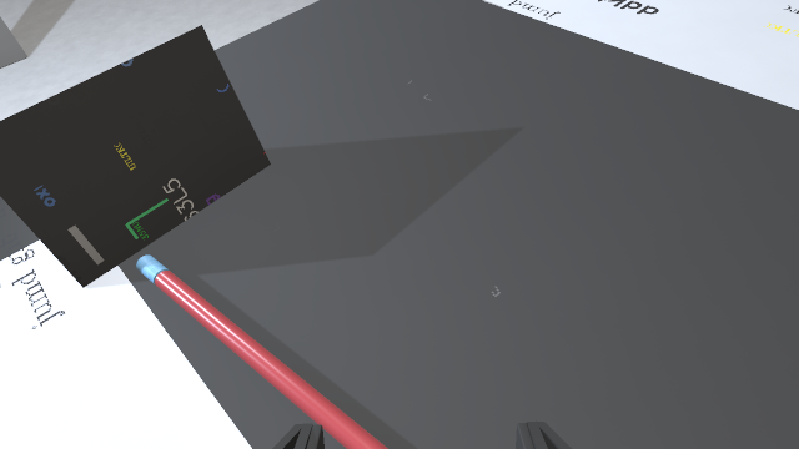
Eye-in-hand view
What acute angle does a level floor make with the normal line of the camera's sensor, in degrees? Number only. 48
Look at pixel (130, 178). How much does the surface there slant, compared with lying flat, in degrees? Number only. 75
